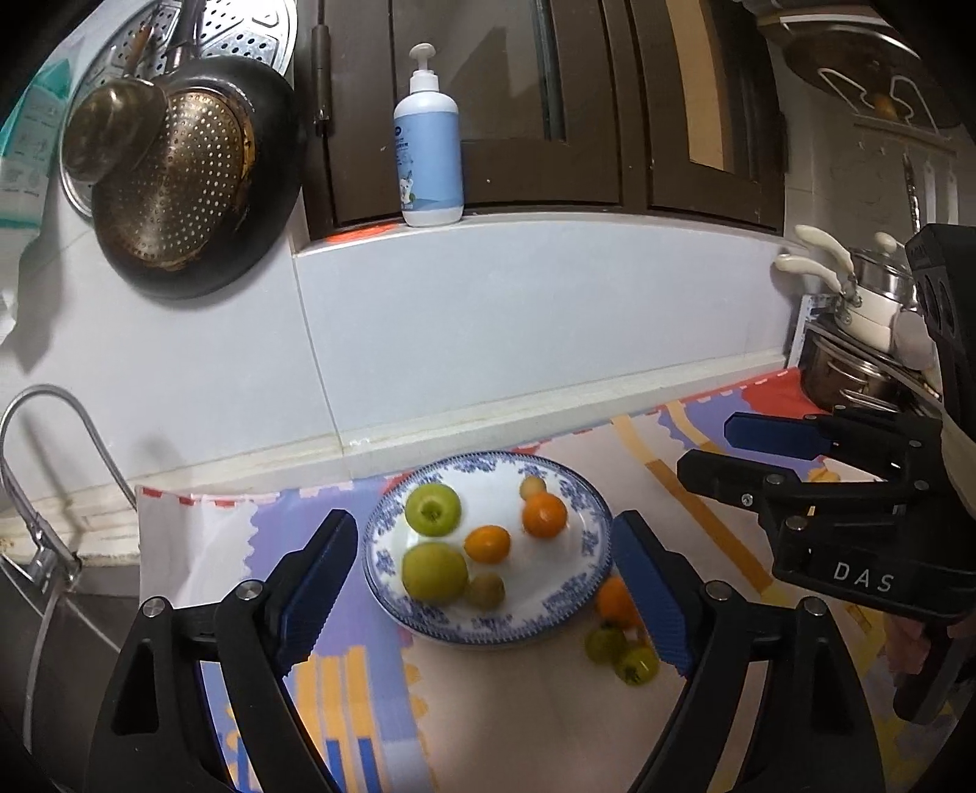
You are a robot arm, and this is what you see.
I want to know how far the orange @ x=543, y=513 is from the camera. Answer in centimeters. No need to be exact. 30 cm.
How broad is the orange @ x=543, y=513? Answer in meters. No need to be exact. 0.04 m.
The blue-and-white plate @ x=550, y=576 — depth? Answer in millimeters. 276 mm.
